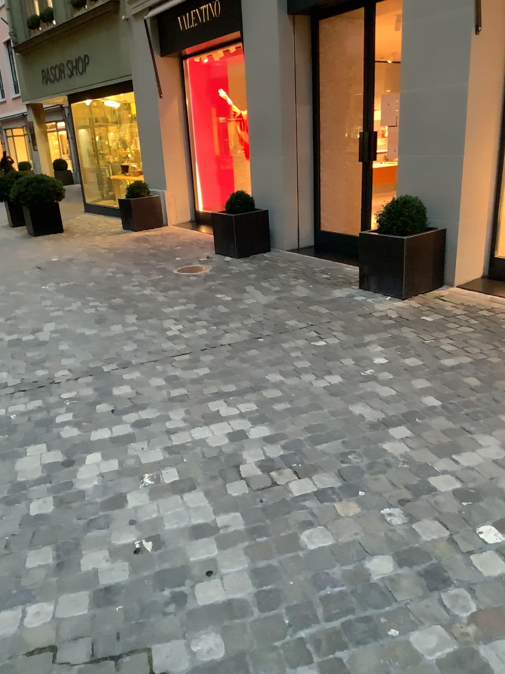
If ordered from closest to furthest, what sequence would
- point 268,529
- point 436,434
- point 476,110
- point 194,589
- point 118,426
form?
1. point 194,589
2. point 268,529
3. point 436,434
4. point 118,426
5. point 476,110

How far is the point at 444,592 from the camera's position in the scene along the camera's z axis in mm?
1649

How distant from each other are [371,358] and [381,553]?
1721 millimetres

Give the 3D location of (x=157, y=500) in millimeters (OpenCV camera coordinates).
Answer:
(-366, 666, 2178)

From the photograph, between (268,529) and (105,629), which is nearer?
(105,629)

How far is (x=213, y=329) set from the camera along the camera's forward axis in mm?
4117

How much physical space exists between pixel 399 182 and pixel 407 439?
311cm

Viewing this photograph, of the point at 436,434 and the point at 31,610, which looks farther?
the point at 436,434

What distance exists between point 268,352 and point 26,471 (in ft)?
5.45

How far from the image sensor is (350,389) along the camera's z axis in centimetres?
302

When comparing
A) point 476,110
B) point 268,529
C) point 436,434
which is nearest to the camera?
point 268,529

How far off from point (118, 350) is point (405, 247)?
7.86ft

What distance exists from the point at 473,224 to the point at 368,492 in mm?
3191

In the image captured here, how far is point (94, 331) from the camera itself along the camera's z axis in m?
4.25

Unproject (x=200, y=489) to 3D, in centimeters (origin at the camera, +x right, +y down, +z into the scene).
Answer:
(-21, 64, 223)

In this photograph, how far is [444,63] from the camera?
173 inches

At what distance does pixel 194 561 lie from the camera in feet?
6.05

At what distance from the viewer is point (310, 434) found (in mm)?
2590

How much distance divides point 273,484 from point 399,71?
12.6ft

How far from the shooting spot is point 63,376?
3.48 metres

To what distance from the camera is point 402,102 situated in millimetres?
4684

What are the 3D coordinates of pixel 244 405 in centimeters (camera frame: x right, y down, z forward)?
(-4, 40, 291)

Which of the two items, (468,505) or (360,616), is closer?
(360,616)
